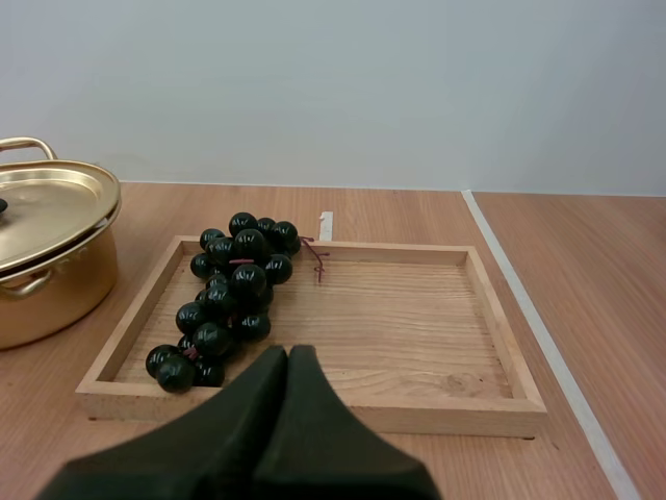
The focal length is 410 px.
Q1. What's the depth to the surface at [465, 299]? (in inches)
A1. The distance between the lens and the surface at [465, 299] is 12.4 in.

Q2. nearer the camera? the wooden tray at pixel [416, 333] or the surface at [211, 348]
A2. Between the wooden tray at pixel [416, 333] and the surface at [211, 348], the one that comes first in depth is the surface at [211, 348].

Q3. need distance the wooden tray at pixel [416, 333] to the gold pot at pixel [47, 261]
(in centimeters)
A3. The real-world distance between the wooden tray at pixel [416, 333] and the gold pot at pixel [47, 261] is approximately 24.2 cm.

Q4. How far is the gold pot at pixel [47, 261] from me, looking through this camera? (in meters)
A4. The depth of the gold pot at pixel [47, 261] is 0.246 m.

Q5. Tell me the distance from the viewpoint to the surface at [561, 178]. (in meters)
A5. Relative to the camera, the surface at [561, 178] sits at a depth of 0.470 m.

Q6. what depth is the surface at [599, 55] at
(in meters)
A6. The surface at [599, 55] has a depth from the camera of 0.393 m.

